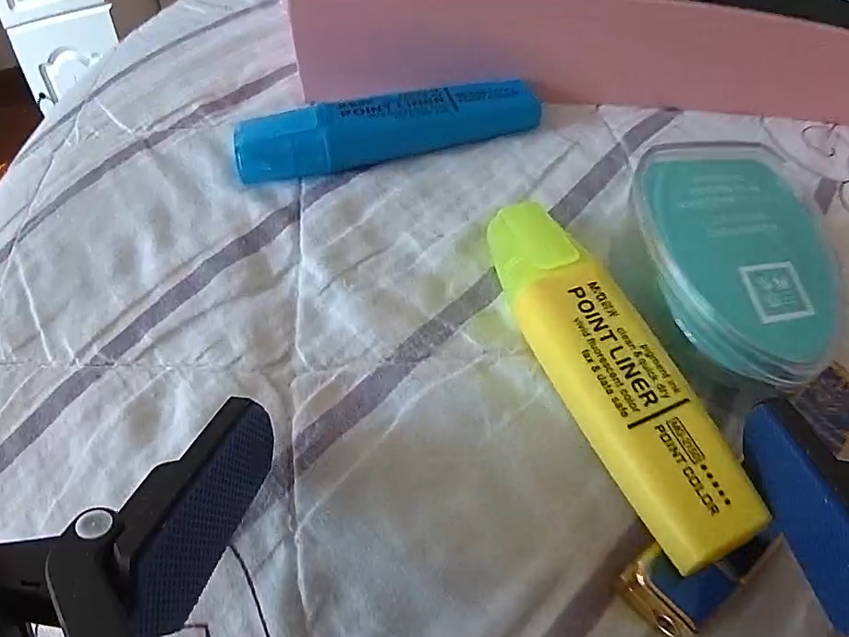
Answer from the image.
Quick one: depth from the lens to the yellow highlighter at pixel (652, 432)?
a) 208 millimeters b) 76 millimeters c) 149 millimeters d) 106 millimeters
d)
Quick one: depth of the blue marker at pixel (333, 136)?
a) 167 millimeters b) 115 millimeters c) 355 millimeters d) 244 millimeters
a)
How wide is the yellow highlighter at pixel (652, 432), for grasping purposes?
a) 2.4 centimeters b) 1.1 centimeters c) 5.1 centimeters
a)
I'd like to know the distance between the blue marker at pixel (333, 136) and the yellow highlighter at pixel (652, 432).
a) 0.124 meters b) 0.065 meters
a)
